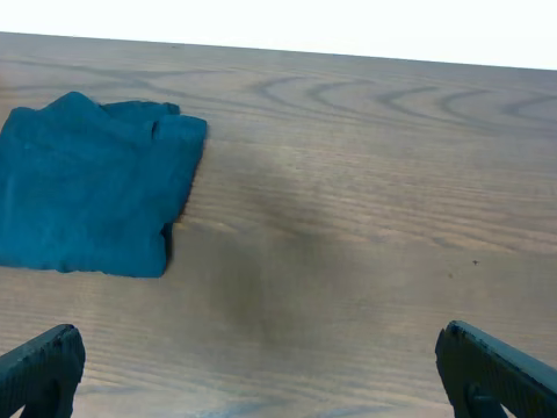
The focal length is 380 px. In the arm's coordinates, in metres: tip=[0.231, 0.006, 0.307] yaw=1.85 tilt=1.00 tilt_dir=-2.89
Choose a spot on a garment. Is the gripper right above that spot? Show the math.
Garment: pixel (62, 201)
Where the gripper would land: (244, 411)
Error right in the image: about -0.213 m
Error up in the image: about 0.206 m
Image right, in the arm's axes = (cos(yaw), sin(yaw)) = (cos(1.85), sin(1.85)) = (-0.276, 0.961)
Image up, in the arm's axes = (-sin(yaw), cos(yaw)) = (-0.961, -0.276)
Move = error right * image right + error up * image up = -0.213 * (-0.276, 0.961) + 0.206 * (-0.961, -0.276) = (-0.139, -0.262) m
Target = tip + move = (0.231, 0.006) + (-0.139, -0.262) = (0.092, -0.256) m
Length of the move = sqrt((-0.139)^2 + (-0.262)^2) = 0.297 m
Lined up (within 0.02 m)? 0.297 >= 0.02, so no
